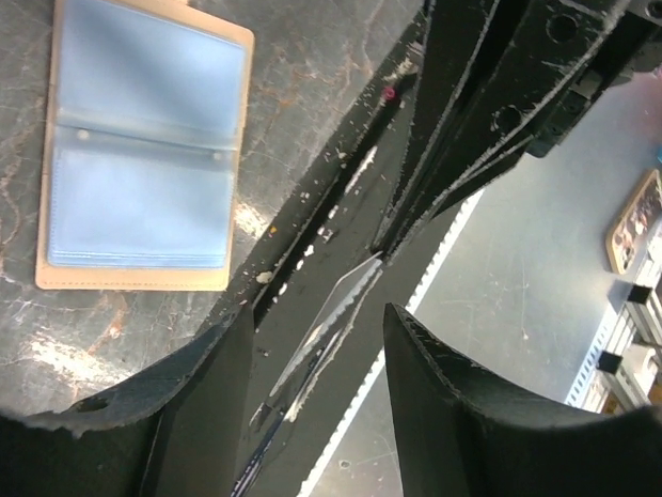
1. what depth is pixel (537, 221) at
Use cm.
Around 50.0 cm.
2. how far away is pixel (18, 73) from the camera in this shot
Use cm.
21.5 cm from the camera.
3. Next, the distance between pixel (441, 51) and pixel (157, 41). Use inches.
The distance is about 6.6 in.
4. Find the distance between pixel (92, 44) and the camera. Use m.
Roughly 0.229 m from the viewpoint.
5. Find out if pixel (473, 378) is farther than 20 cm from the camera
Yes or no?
No.
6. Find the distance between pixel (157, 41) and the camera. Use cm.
24.6 cm from the camera.
